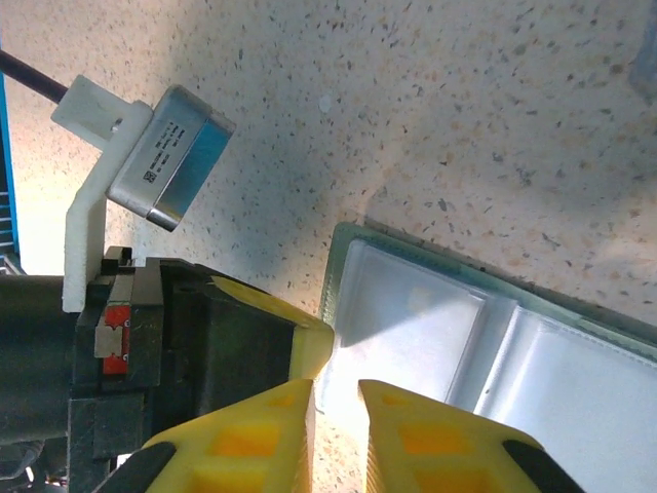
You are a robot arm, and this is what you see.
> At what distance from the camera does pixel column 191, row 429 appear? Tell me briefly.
It's about 0.068 metres away.
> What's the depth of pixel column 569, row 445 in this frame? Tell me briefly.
I'd estimate 0.137 metres.
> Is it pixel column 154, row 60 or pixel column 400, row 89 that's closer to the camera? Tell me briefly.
Pixel column 400, row 89 is nearer the lens.
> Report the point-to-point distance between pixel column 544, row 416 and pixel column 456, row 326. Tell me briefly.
Looks like 0.042 metres.
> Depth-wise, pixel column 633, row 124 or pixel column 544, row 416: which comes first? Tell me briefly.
pixel column 633, row 124
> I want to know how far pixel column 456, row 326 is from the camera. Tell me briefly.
I'd say 0.150 metres.
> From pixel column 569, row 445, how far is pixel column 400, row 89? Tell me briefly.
Looks like 0.144 metres.
